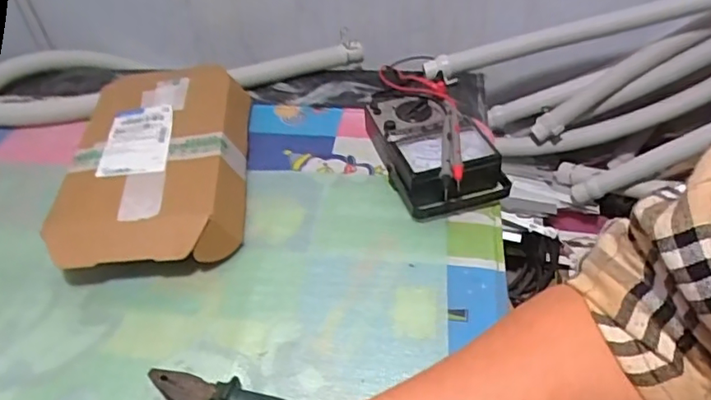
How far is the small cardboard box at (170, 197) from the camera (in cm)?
68.2
